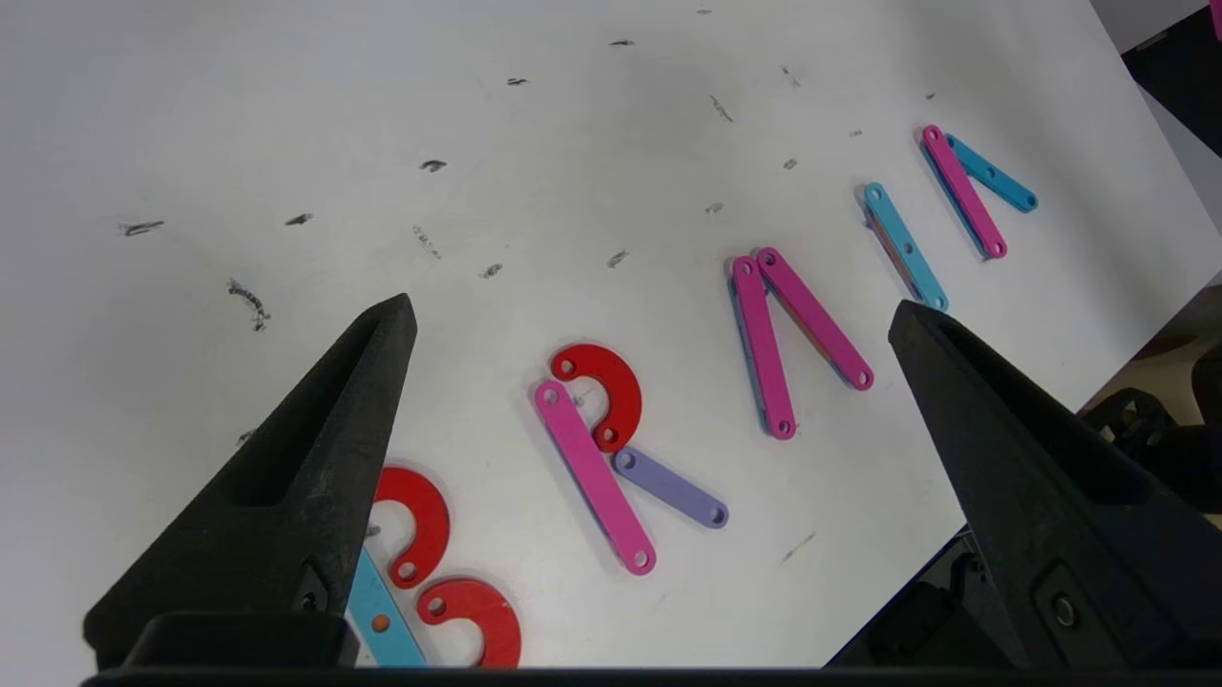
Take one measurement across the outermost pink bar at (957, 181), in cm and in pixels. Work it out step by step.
Actual span ≈ 12.9 cm
Edges: (926, 126), (1000, 257)
Span in the image = √((1000 − 926)² + (257 − 126)²) = 150 px
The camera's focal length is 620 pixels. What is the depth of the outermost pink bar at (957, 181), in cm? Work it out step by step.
Distance = focal length × actual span / span in the image = 620 × 12.9 / 150 = 53.3 cm
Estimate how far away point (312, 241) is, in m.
0.356
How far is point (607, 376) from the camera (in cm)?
39.5
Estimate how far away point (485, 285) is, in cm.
38.4
